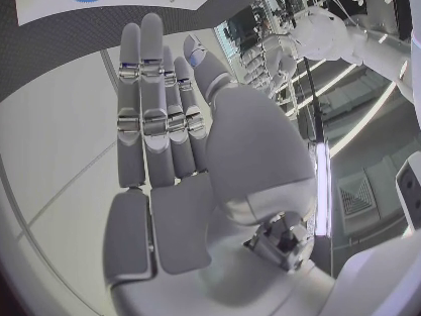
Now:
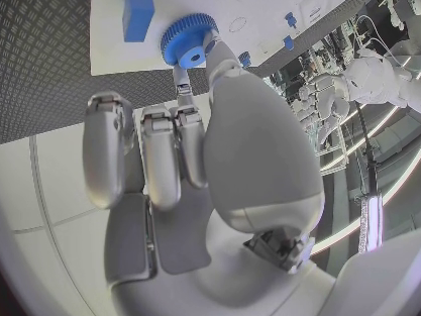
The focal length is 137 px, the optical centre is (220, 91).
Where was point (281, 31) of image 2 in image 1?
out of view
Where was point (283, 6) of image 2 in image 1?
out of view
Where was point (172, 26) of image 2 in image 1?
out of view
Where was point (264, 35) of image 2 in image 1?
out of view
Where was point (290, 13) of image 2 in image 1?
out of view
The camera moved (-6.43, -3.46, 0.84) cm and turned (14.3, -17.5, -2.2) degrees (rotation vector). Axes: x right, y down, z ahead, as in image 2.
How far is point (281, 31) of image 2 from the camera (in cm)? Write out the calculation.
Match in image 1: out of view, so can't triangulate
Depth ≈ 24.3 cm
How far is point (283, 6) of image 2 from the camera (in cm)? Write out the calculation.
Match in image 1: out of view, so can't triangulate
Depth ≈ 16.2 cm
